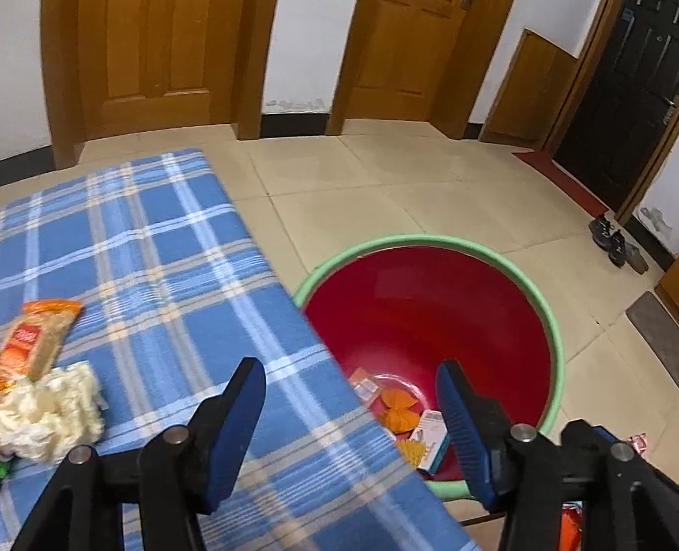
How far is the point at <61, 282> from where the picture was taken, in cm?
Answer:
20.4
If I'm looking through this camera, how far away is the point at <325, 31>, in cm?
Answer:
129.2
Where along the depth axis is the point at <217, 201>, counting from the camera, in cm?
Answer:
29.3
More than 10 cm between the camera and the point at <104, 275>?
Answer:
Yes.
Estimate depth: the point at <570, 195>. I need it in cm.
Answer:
200.5
